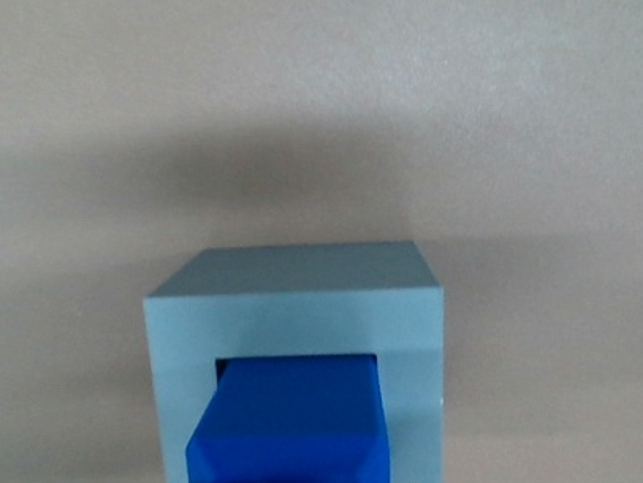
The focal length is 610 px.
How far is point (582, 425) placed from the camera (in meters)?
0.27

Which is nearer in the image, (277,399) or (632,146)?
(277,399)

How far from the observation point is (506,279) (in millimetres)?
258

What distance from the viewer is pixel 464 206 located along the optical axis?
9.97 inches

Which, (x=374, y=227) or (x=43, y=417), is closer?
(x=374, y=227)

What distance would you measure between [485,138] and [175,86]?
0.413 feet

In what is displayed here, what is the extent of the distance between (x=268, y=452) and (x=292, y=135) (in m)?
0.15

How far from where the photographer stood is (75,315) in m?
0.27

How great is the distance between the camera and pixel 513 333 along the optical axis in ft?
0.86

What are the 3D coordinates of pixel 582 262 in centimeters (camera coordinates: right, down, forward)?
(11.0, 0.9, 25.5)

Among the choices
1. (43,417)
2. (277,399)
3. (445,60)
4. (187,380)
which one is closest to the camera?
(277,399)

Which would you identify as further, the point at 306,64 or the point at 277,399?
the point at 306,64

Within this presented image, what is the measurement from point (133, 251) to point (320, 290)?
111mm

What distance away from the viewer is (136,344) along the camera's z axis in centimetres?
26.9

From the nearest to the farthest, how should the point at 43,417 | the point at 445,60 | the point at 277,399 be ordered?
the point at 277,399 < the point at 445,60 < the point at 43,417

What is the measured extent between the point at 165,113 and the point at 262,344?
0.11 meters

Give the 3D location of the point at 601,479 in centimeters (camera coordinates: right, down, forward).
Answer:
(13.1, 11.1, 27.2)

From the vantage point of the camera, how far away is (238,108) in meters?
0.25

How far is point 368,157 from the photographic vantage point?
0.25 metres

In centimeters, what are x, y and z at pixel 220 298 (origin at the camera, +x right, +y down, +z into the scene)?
(-3.0, 1.8, 18.6)

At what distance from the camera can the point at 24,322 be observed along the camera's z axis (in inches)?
10.61

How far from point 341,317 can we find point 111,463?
0.16m

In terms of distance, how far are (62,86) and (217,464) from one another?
18.2 centimetres
